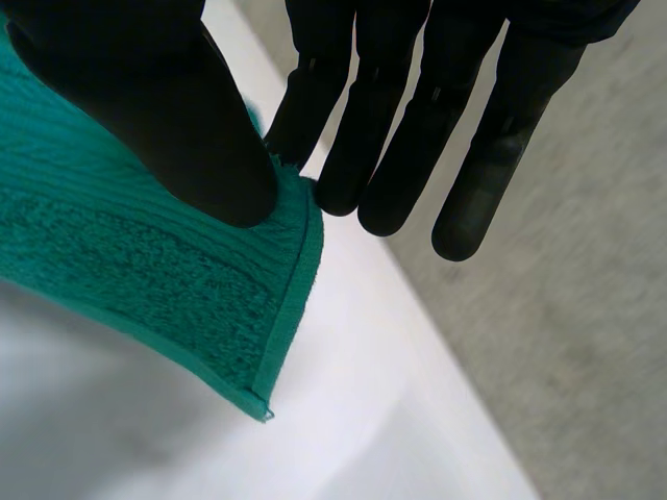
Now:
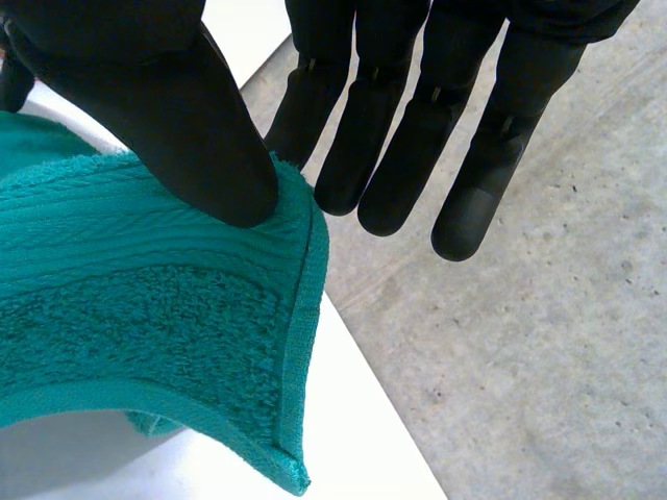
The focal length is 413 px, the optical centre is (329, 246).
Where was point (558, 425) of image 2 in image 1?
[578, 298]
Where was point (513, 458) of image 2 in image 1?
[529, 331]
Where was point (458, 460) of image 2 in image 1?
[473, 335]
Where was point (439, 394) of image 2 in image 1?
[457, 272]
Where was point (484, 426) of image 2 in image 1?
[501, 302]
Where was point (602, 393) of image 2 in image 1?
[630, 265]
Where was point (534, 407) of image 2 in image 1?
[555, 282]
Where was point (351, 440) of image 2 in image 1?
[370, 310]
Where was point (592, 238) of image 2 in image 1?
[642, 99]
